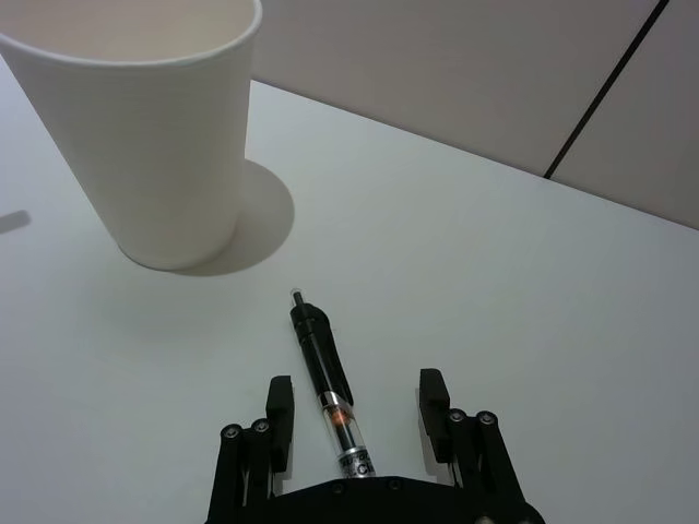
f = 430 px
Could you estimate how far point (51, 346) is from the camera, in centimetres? 18.2 cm
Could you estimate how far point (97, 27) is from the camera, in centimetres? 17.5 cm
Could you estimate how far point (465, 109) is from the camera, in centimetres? 29.2 cm
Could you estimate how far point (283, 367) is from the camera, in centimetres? 19.1 cm
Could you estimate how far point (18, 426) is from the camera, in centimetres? 16.2 cm
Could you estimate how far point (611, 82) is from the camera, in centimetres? 24.8 cm
